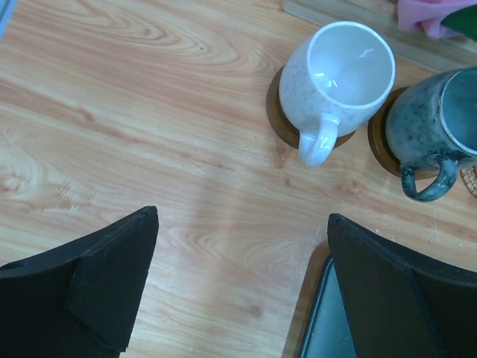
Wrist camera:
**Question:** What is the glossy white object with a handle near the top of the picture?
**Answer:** A white cup

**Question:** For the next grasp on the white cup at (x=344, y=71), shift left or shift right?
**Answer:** right

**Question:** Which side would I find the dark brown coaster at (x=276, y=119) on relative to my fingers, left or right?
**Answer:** right

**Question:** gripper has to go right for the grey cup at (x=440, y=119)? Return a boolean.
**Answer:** true

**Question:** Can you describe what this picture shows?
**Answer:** Two black gripper fingers reach over a pale wooden table with a white cup and a dark teal cup on round brown coasters, with parts of other items at the edges.

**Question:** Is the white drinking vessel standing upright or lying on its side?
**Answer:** It is standing upright.

